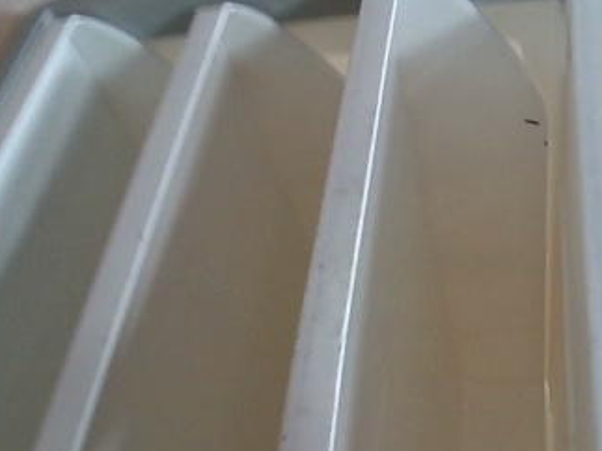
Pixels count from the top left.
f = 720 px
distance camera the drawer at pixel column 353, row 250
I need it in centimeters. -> Around 18.0 centimeters.
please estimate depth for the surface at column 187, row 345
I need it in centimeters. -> Around 23.0 centimeters.
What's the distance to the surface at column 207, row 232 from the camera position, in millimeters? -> Around 250 millimeters.
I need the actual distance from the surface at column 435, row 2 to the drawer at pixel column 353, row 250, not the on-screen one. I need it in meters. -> Around 0.101 meters.
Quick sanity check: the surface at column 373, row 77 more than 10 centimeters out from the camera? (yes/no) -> Yes.
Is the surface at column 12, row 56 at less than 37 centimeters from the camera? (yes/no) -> Yes.
